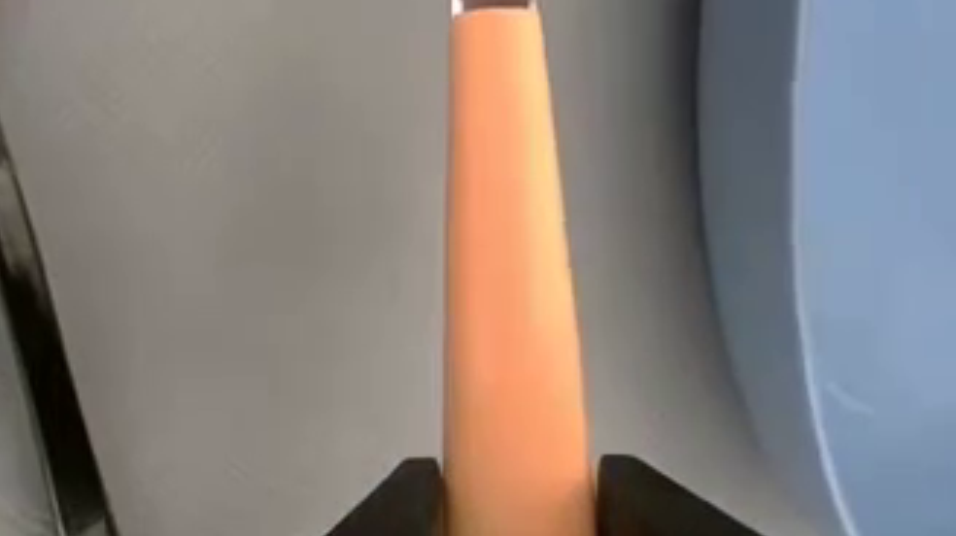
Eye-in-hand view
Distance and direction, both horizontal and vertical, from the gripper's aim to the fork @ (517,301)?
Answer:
0.0 centimetres to the right, then 2.6 centimetres up
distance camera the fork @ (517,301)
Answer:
9.5 centimetres
